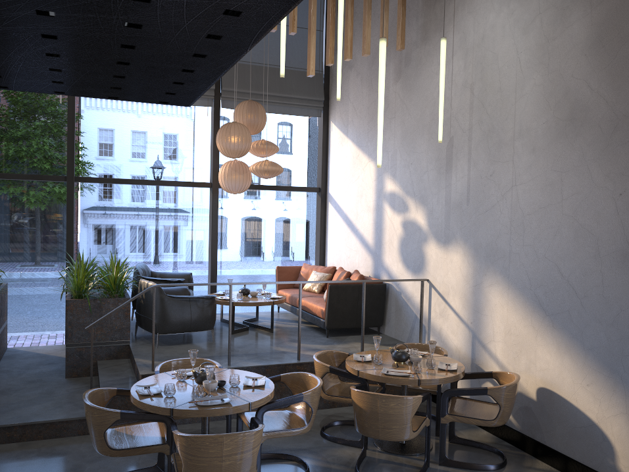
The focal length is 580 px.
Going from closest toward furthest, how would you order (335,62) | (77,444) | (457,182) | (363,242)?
(77,444) < (457,182) < (363,242) < (335,62)

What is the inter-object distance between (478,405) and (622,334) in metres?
1.45

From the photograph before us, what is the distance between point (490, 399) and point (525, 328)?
912mm

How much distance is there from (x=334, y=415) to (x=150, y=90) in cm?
563

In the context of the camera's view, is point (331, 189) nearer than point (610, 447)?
No

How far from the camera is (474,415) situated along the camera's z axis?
5006 millimetres

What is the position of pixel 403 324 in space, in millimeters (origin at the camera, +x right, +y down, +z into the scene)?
(1127, 1122, 7365)

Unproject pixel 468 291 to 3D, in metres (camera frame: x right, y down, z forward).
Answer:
(1.62, 0.58, 6.15)

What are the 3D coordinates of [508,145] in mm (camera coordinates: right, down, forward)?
(1859, -864, 5589)

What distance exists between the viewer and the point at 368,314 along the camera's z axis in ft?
25.1

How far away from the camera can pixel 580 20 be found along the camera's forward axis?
4.79 metres

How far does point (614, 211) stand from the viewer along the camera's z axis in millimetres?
4466

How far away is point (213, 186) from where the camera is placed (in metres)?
9.02

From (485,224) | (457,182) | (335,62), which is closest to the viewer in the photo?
(485,224)

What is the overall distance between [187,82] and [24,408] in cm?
570

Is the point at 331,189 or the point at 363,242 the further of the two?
the point at 331,189

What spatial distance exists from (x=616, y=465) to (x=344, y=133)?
604 centimetres

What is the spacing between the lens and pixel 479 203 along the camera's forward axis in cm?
598

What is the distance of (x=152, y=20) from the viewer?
62 cm

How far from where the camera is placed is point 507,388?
4816 mm

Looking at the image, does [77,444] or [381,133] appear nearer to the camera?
[381,133]

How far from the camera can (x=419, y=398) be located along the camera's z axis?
451 centimetres

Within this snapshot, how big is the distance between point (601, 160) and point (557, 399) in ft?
6.68
